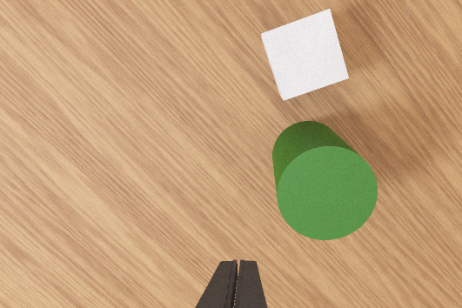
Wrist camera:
- Is the cylinder to the gripper's left or to its right? Use a full sentence.
- From the hand's current position, the cylinder is to the right.
- Gripper-frame vertical error to the cube in centimetres? Use a full sentence.
- To bring the jaws onto the cube vertically in the wrist view, the gripper should travel 6.6 cm up.
- Could you tell me how far to the left or right the cube is from the fingers in centimetres? Use a full sentence.
- The TCP must translate sideways to align with the cube, by 3.2 cm right.
- Project the fingertip-to-cube vector onto the approach axis: how long is it in centimetres? Use a full sentence.
- Along where the gripper points, the separation between its tips and the cube is 12.1 cm.
